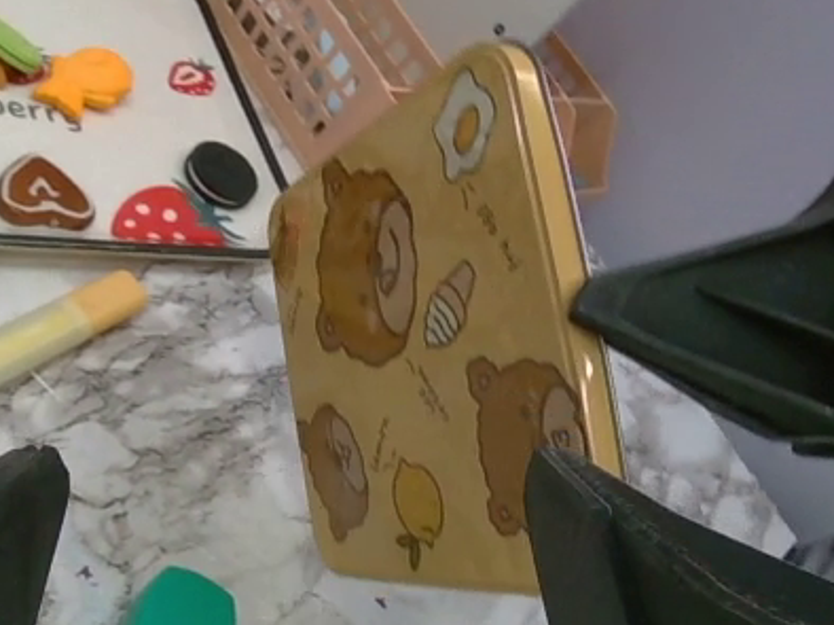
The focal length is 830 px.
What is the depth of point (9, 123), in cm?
44.2
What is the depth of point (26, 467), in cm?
13.4
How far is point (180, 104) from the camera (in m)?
0.534
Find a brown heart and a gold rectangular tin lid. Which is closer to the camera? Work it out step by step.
Brown heart: at (37, 195), depth: about 41.4 cm
Gold rectangular tin lid: at (428, 253), depth: about 29.5 cm
Compare the depths: 29.5 < 41.4
Closer: gold rectangular tin lid
